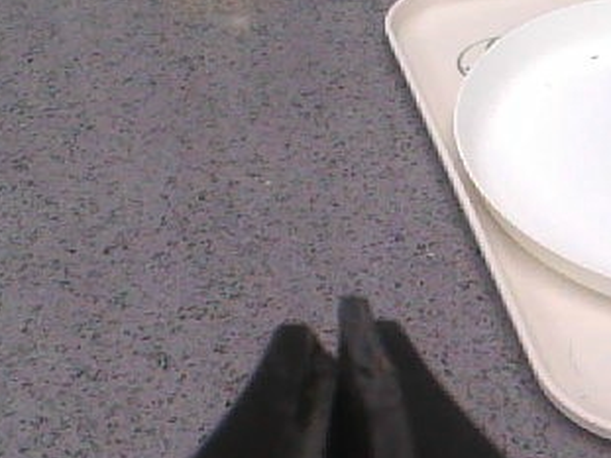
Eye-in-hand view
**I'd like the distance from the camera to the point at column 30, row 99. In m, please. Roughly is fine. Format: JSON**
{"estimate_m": 0.46}

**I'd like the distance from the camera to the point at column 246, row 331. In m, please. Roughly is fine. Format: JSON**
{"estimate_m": 0.35}

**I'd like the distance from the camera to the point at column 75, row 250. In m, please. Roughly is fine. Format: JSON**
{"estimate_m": 0.38}

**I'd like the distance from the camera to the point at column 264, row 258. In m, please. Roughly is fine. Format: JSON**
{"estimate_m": 0.37}

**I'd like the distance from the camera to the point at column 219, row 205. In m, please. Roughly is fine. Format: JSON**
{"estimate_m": 0.40}

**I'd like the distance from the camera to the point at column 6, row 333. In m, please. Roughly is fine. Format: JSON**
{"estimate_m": 0.36}

